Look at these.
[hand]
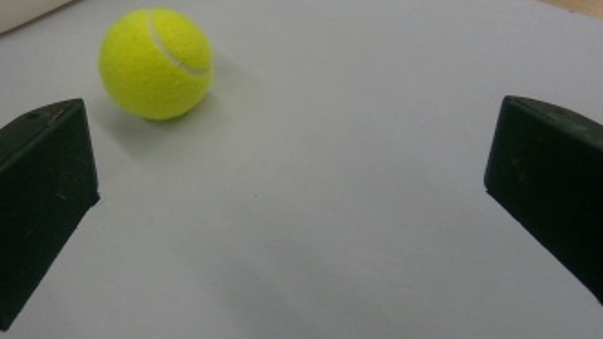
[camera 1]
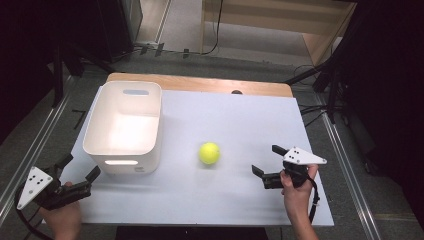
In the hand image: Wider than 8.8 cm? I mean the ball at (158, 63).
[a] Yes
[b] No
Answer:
b
